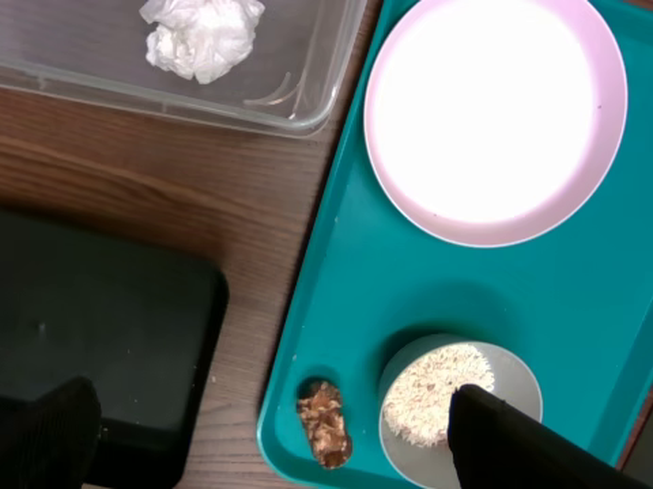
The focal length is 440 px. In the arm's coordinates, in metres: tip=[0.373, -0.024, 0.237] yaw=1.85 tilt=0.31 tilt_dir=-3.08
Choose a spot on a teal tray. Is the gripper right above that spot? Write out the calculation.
Teal tray: pixel (572, 298)
Spot straight below the gripper: (252, 239)
Error right in the picture ≈ 0.259 m
Error up in the picture ≈ -0.046 m
Picture right, in the arm's axes = (cos(yaw), sin(yaw)) = (cos(1.85), sin(1.85)) = (-0.276, 0.961)
Picture up, in the arm's axes = (-sin(yaw), cos(yaw)) = (-0.961, -0.276)
Move = error right × picture right + error up × picture up = 0.259 × (-0.276, 0.961) + (-0.046) × (-0.961, -0.276) = (-0.027, 0.262) m
New position = tip + move = (0.373, -0.024) + (-0.027, 0.262) = (0.346, 0.238) m
Distance to move = √((-0.027)² + 0.262²) = 0.263 m
Lined up (within 0.02 m)? 0.263 ≥ 0.02, so no
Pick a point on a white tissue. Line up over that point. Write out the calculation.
White tissue: pixel (200, 41)
Spot straight below the gripper: (252, 239)
Error right in the picture ≈ -0.032 m
Error up in the picture ≈ 0.130 m
Picture right, in the arm's axes = (cos(yaw), sin(yaw)) = (cos(1.85), sin(1.85)) = (-0.276, 0.961)
Picture up, in the arm's axes = (-sin(yaw), cos(yaw)) = (-0.961, -0.276)
Move = error right × picture right + error up × picture up = -0.032 × (-0.276, 0.961) + 0.130 × (-0.961, -0.276) = (-0.116, -0.067) m
New position = tip + move = (0.373, -0.024) + (-0.116, -0.067) = (0.257, -0.091) m
Distance to move = √((-0.116)² + (-0.067)²) = 0.134 m
Lined up before the move (within 0.02 m)? 0.134 ≥ 0.02, so no
